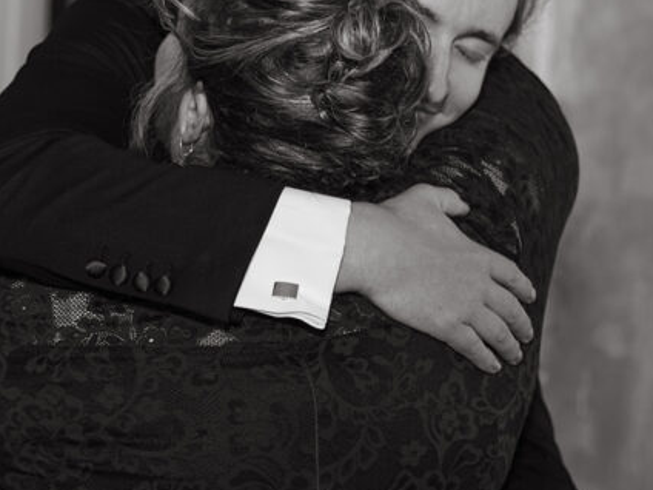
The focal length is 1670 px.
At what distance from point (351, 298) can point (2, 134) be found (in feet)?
1.17

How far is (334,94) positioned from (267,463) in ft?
0.93

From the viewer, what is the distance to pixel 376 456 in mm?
1287

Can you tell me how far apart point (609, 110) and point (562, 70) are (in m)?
0.13

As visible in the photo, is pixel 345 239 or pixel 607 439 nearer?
pixel 345 239

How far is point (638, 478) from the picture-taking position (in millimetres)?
3367

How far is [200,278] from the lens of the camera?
4.20 ft

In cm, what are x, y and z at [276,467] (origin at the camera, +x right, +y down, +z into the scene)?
(-4, 17, 127)

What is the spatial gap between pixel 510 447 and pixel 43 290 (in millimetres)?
406

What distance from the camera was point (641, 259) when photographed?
335cm

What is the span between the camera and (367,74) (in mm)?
1250

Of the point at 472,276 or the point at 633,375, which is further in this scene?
the point at 633,375

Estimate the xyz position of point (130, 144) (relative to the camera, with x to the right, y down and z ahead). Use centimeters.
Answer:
(-17, -9, 148)

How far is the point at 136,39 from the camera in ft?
5.27

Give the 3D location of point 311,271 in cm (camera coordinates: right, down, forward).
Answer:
(-1, 2, 127)

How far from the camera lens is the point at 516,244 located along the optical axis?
1.44m

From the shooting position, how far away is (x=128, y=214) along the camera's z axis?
51.6 inches

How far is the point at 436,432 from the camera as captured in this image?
51.3 inches

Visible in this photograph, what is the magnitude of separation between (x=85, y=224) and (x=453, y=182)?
317 mm

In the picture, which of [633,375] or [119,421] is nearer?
[119,421]

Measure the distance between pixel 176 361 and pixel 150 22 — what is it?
48 centimetres
